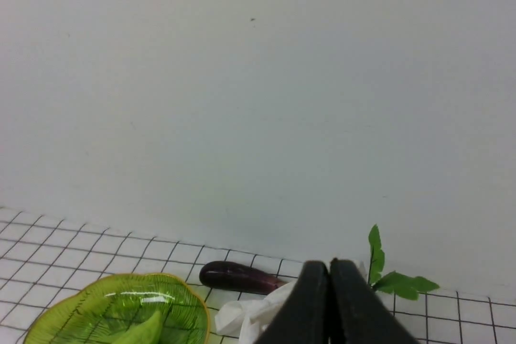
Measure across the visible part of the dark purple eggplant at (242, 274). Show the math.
Physical size ≈ 4.0 cm
Opposite edges: (240, 291), (244, 265)
Size in the image = √((244 − 240)² + (291 − 265)²) = 26 px
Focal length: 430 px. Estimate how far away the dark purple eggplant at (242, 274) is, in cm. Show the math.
Depth = focal length × physical size ÷ size in the image = 430 × 4.0 ÷ 26 = 66.2 cm
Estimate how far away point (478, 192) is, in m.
0.560
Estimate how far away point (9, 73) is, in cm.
62.8
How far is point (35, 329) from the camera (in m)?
0.595
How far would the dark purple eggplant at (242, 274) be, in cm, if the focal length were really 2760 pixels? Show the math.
Depth = focal length × physical size ÷ size in the image = 2760 × 4.0 ÷ 26 = 424.6 cm
